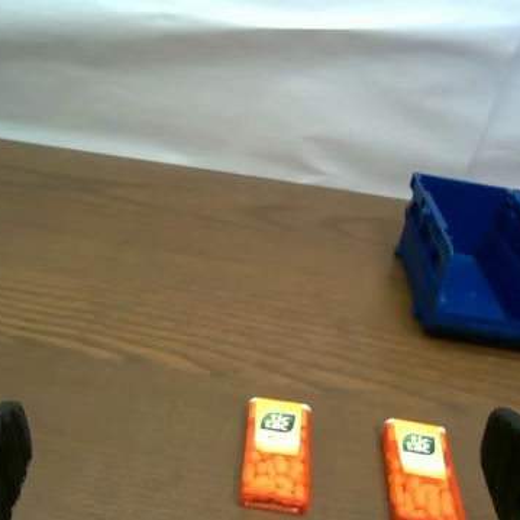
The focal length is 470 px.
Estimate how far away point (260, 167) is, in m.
0.618
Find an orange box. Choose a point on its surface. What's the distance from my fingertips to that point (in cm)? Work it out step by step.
Where the fingertips would meet: at (247, 435), depth ≈ 9.6 cm
Orange box: at (277, 454), depth ≈ 26.2 cm
Ahead = object depth − fingertip depth = 26.2 − 9.6 = 16.6 cm
Right of the fingertips ≈ 1.7 cm
Down from the fingertips ≈ 7.2 cm
Distance = √(ahead² + right² + down²) = √(16.6² + 1.7² + 7.2²) = 18.2 cm
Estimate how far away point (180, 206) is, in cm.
52.8
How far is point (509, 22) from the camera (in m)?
0.500
